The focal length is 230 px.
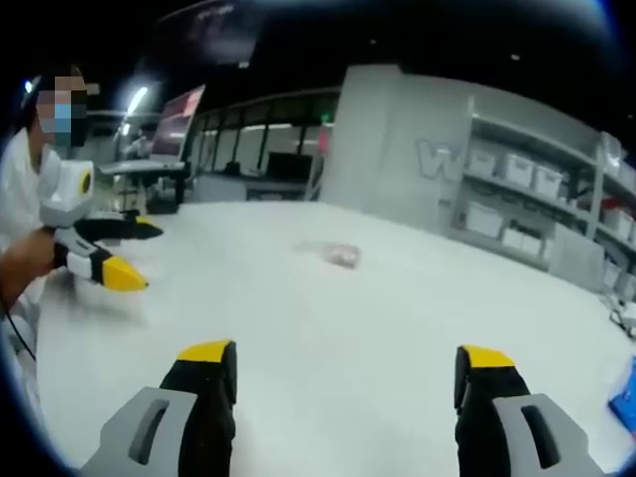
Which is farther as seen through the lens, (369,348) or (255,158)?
(255,158)

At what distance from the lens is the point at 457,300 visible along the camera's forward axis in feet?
1.05

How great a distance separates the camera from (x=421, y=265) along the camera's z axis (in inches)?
18.76

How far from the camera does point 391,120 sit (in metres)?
2.49

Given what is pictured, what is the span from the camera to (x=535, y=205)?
1.67 metres

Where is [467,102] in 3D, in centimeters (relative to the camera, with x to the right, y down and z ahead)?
(178.3, -169.7, 198.6)

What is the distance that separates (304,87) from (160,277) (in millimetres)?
4083

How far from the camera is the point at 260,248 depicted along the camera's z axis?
41.9 centimetres

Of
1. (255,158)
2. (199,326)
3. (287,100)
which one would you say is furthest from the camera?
(255,158)

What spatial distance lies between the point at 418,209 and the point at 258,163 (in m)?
3.19

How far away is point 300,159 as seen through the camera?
3072 mm

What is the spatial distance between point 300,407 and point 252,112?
507.2 centimetres

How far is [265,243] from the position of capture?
0.45m

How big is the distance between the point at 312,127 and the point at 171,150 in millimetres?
3522

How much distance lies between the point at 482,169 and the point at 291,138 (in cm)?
324.5

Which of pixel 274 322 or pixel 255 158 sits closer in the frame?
pixel 274 322

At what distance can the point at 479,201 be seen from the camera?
207.9 centimetres

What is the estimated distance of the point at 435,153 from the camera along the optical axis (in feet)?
7.63

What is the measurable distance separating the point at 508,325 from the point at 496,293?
0.492 ft

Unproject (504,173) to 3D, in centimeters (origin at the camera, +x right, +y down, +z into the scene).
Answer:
(162.1, -58.7, 145.7)

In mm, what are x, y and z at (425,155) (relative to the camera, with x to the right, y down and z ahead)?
(1270, -1006, 2391)

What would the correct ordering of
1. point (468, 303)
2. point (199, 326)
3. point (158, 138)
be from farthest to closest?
point (158, 138), point (468, 303), point (199, 326)

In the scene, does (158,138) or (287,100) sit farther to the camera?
(287,100)
